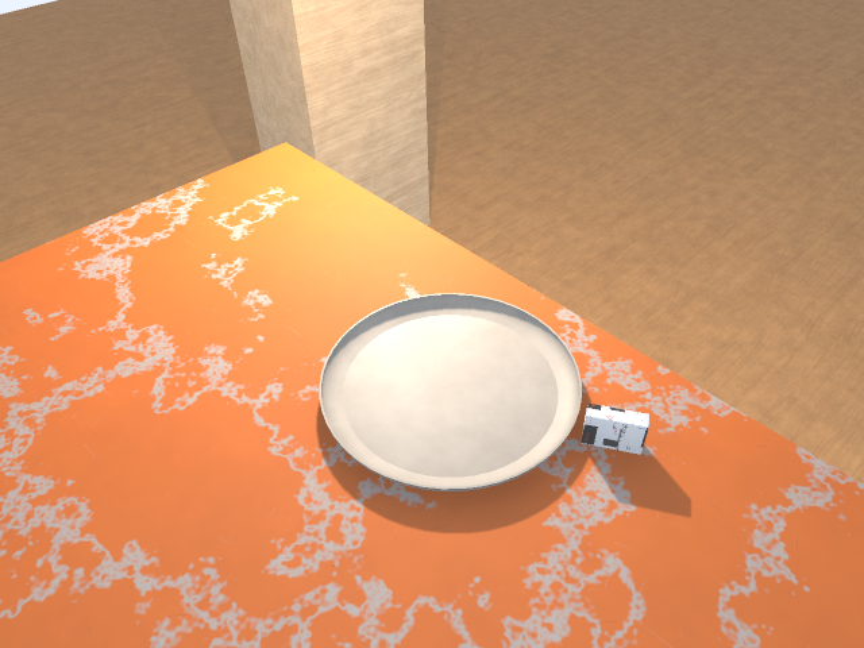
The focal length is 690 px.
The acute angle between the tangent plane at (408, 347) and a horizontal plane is 0°.
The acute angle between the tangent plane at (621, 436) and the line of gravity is 0°.
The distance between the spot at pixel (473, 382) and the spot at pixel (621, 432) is 15 cm.
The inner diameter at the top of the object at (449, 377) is 25 cm.
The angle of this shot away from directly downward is 47°.
